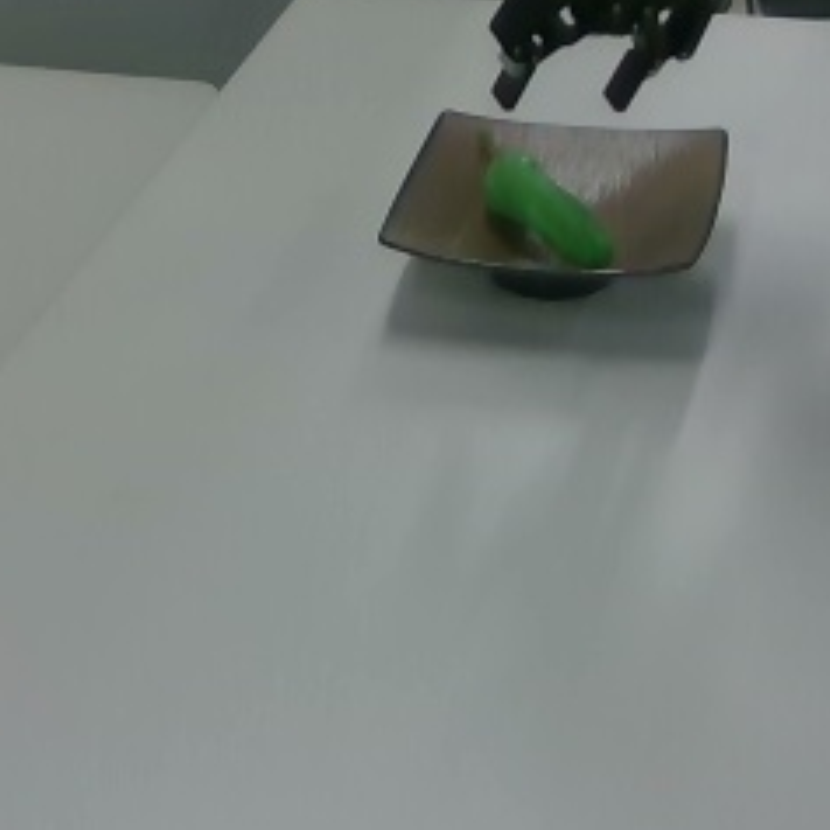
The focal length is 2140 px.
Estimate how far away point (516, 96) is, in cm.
138.4
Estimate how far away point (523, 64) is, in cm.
136.8
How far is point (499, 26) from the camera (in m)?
1.353
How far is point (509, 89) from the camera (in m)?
1.382
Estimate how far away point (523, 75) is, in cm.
137.4
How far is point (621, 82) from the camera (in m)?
1.430
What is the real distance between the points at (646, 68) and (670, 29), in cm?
3.2
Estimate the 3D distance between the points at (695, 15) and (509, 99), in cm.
13.1
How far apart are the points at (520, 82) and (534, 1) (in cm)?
6.5
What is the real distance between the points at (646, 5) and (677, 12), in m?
0.059
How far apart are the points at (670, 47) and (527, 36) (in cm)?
12.5
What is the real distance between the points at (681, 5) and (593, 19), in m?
0.088
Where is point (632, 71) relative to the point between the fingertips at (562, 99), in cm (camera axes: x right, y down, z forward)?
4.7, -1.9, 0.0
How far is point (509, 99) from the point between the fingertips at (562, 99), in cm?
5.1
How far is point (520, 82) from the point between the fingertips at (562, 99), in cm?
5.5
